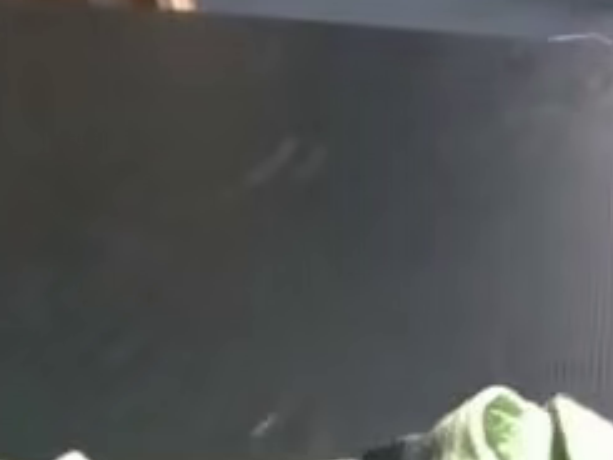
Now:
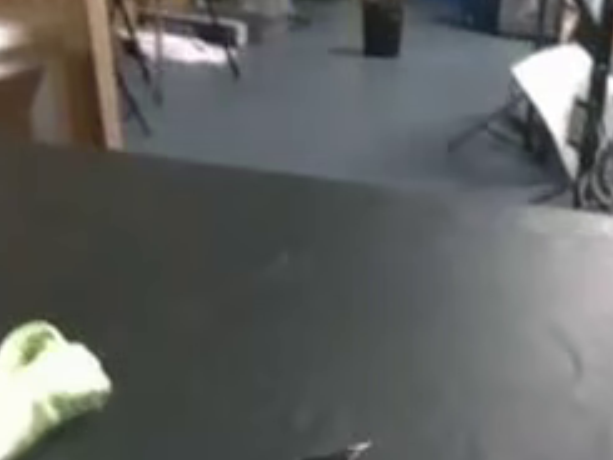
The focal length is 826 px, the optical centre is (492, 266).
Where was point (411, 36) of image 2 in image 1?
out of view
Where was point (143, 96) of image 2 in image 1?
out of view
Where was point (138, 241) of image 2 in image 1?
[108, 132]
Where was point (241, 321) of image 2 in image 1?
[219, 252]
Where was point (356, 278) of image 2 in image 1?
[389, 176]
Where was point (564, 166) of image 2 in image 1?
out of view
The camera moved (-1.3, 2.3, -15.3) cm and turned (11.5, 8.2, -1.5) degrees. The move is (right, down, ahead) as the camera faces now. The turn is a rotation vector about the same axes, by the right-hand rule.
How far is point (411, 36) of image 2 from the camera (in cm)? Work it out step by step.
Same point in image 1: out of view, so can't triangulate
Depth by eye ≈ 588.3 cm
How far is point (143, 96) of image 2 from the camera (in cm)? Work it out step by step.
Same point in image 1: out of view, so can't triangulate
Depth by eye ≈ 376.8 cm
